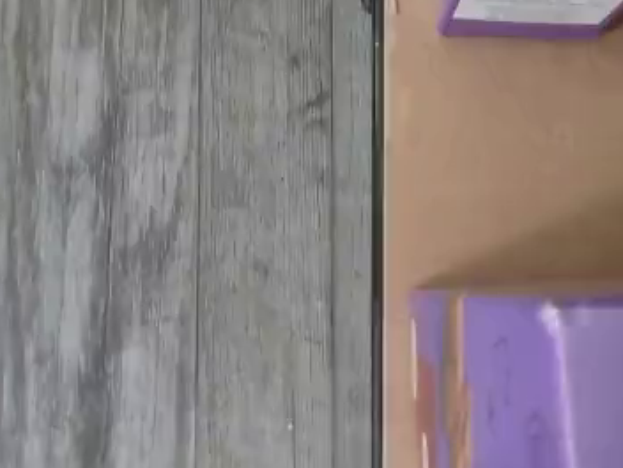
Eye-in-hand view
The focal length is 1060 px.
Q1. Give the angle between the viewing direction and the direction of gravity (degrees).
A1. 3

